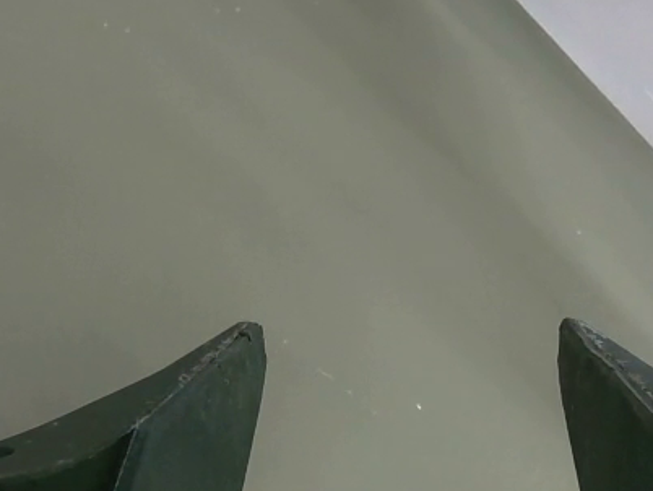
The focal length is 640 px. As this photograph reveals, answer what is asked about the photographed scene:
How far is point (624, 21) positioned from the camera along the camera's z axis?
0.504m

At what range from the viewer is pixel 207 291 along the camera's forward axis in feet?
0.819

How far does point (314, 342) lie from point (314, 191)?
0.242 feet

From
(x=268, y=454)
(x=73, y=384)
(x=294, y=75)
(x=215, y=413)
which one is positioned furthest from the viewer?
(x=294, y=75)

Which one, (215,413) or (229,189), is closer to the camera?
(215,413)

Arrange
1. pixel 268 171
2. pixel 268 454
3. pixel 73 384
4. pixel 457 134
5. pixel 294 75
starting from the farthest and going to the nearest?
1. pixel 457 134
2. pixel 294 75
3. pixel 268 171
4. pixel 268 454
5. pixel 73 384

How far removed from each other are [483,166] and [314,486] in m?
0.218

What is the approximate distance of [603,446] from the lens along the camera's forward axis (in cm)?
10.7

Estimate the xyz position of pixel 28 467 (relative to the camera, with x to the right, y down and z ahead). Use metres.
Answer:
(-0.032, 0.024, 0.071)

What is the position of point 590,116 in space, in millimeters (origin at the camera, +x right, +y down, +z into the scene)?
(204, -100, 471)

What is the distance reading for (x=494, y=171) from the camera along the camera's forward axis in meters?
0.377

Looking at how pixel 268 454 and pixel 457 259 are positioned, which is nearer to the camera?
pixel 268 454

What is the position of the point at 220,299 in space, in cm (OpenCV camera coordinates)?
(-4.0, 2.1, 25.1)

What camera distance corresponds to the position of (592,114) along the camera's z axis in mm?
474

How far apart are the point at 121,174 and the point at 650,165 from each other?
0.421m

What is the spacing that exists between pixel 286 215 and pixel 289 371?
7.1 centimetres

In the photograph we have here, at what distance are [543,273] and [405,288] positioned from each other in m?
0.106

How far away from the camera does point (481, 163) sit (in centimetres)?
37.3

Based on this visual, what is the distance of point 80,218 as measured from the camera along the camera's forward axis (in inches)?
9.36

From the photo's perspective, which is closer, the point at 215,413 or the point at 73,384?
the point at 215,413

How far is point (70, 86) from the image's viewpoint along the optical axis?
0.259 m

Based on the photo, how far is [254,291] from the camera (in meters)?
0.260

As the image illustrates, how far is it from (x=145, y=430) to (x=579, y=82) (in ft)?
1.578
